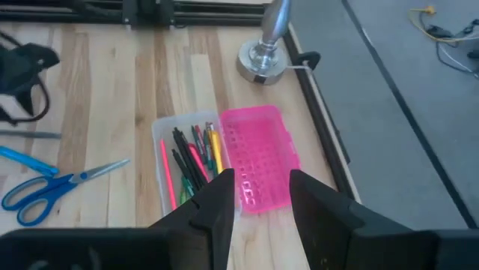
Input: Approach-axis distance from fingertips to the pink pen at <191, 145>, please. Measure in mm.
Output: Approx. 350 millimeters.
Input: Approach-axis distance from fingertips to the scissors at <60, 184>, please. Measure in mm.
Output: Approx. 263 millimeters.
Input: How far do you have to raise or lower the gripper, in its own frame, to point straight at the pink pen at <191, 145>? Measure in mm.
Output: 130 millimeters down.
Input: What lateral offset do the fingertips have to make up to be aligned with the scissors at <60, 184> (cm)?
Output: 32.0 centimeters to the left.
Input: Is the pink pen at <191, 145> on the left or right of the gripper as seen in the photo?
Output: Left.
